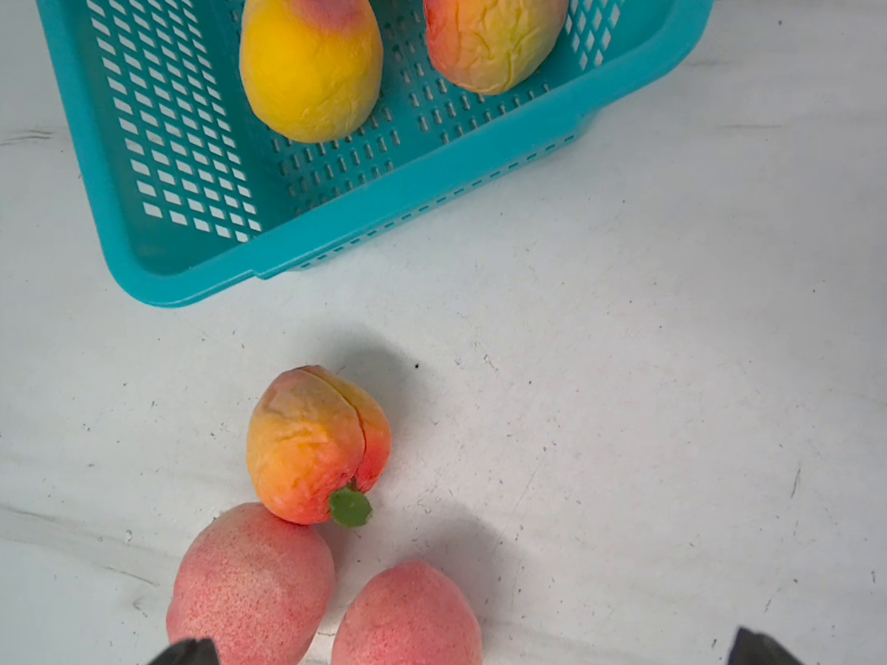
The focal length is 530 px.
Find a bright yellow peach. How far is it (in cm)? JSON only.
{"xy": [309, 56], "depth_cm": 25.8}
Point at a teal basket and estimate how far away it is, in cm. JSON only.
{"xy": [219, 204], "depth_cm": 28.8}
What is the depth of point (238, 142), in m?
0.324
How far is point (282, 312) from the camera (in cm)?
32.5
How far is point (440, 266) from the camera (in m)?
0.310
